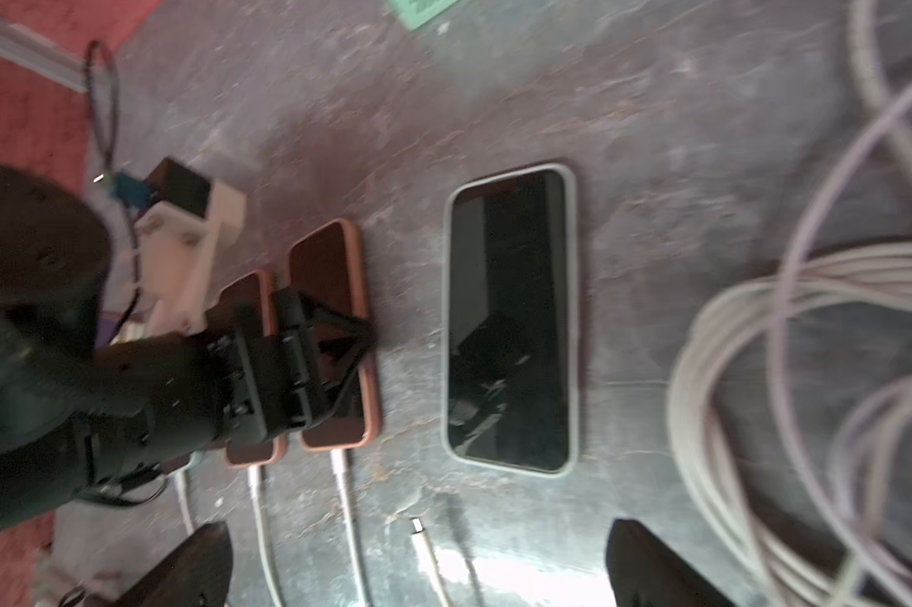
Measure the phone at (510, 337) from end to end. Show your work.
Physical size: about 15.2 cm
Edges: (510, 172), (510, 469)
Apparent size = 469 - 172 = 297 px
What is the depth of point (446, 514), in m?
0.237
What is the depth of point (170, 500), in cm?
40.4
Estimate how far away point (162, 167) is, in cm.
21.9
